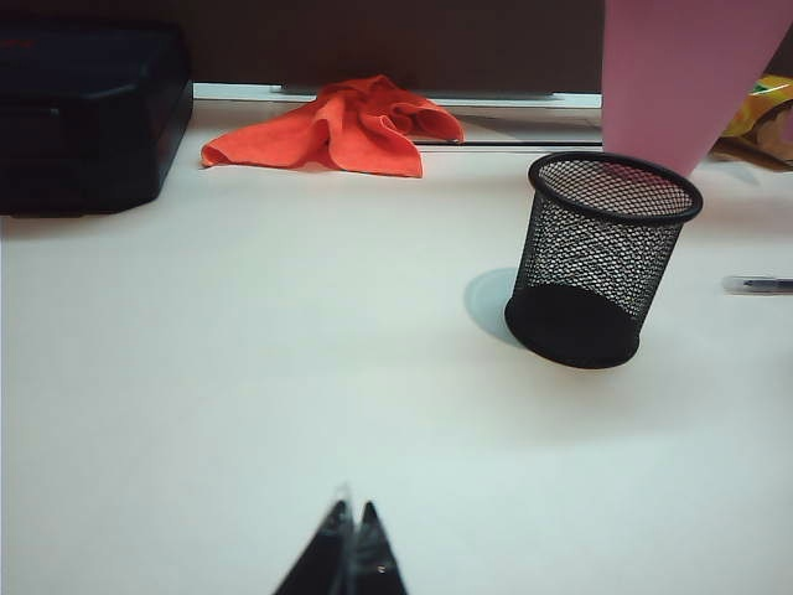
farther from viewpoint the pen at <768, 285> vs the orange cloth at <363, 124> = The orange cloth
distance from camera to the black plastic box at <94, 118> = 39.2 cm
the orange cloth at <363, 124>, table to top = 4.2 cm
